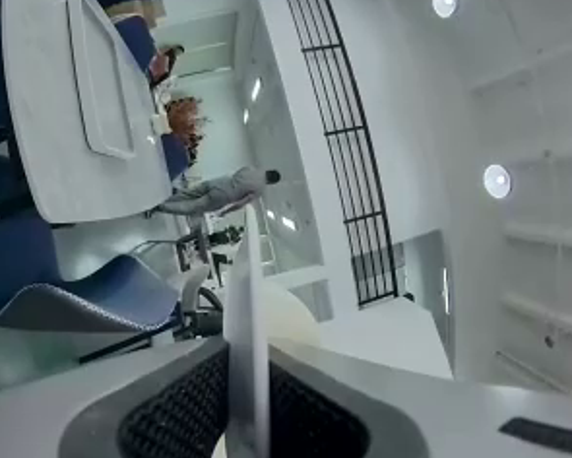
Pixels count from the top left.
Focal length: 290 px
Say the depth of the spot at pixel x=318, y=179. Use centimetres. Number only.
466.8
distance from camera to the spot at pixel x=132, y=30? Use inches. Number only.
36.1
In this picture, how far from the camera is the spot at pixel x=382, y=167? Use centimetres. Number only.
485.8
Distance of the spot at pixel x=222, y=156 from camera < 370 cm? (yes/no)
No
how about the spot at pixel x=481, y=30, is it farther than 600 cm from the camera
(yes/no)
No
